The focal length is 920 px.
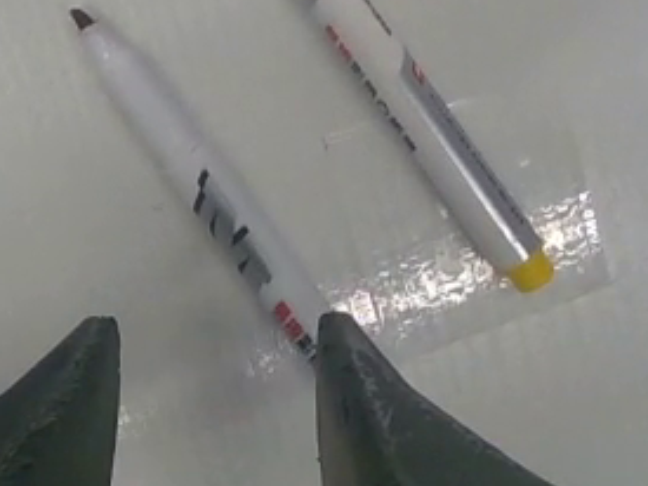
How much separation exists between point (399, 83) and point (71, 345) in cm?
7.9

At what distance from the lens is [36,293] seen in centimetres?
17.5

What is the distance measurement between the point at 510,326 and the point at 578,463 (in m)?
0.037

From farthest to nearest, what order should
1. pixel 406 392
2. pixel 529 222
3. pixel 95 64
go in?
pixel 529 222
pixel 95 64
pixel 406 392

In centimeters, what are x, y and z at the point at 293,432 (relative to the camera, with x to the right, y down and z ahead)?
(-0.7, 3.9, 19.3)

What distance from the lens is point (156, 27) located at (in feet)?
0.550

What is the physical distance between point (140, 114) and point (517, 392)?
0.099 m

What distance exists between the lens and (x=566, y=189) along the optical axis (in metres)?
0.192

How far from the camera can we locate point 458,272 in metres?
0.192

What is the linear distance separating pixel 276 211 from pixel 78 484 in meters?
0.081

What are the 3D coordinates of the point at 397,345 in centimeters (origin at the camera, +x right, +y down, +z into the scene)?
(1.5, 2.1, 19.3)

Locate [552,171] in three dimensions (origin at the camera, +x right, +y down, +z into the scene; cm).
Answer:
(4.7, -1.5, 19.0)

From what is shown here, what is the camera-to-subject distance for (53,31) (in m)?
0.164

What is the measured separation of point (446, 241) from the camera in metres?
0.189

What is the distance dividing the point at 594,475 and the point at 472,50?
98mm

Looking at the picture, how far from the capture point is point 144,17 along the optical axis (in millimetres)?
167

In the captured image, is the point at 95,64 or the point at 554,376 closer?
the point at 95,64

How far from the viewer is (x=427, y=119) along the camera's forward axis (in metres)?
0.174

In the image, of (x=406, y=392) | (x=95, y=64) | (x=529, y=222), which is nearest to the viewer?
(x=406, y=392)

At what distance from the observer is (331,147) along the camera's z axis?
0.180 m

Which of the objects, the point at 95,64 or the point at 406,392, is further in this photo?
the point at 95,64

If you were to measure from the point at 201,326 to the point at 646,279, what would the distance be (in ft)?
0.312
